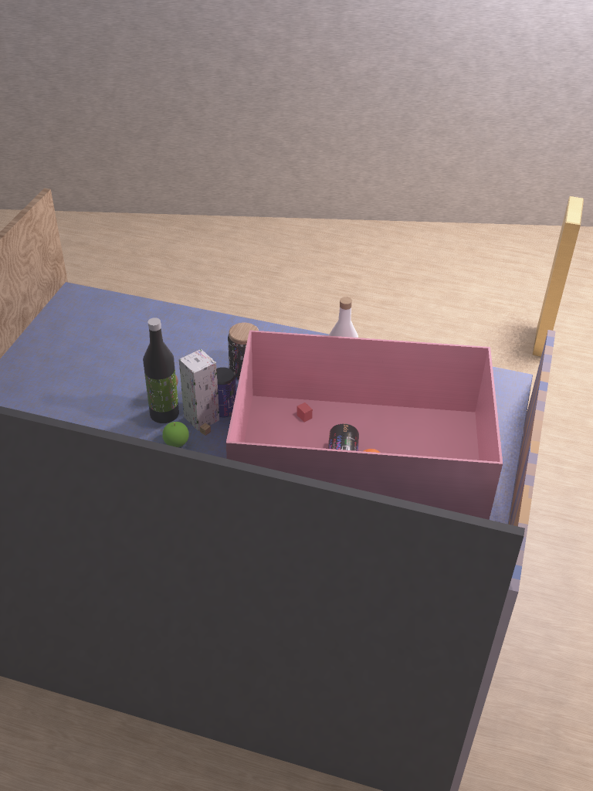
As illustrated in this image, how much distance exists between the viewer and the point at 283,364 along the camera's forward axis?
233.8 cm

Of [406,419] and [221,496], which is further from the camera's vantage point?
[406,419]

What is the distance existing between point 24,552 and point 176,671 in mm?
520

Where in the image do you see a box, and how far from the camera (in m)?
[199, 388], 2.233 m

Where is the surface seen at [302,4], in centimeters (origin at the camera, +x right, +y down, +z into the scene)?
(2.5, -171.7, 398.4)

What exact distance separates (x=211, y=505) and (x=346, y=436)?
1.467 feet

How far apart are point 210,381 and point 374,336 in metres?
1.842

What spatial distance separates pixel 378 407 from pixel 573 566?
113.3 centimetres

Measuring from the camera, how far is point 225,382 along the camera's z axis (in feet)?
7.479

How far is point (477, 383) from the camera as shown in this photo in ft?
7.613

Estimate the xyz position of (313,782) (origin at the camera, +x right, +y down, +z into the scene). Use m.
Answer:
(0.048, 1.070, 2.513)

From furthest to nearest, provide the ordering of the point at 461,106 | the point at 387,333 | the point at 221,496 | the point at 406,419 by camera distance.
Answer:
the point at 461,106 → the point at 387,333 → the point at 406,419 → the point at 221,496

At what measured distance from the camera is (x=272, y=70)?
418.7 centimetres

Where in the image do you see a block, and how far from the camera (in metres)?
(304, 412), 2.327 metres

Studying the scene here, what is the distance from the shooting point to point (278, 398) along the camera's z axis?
2.415 meters

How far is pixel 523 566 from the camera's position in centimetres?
307.2

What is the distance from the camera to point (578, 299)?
13.832ft

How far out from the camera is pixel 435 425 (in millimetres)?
2348

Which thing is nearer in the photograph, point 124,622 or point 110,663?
point 124,622
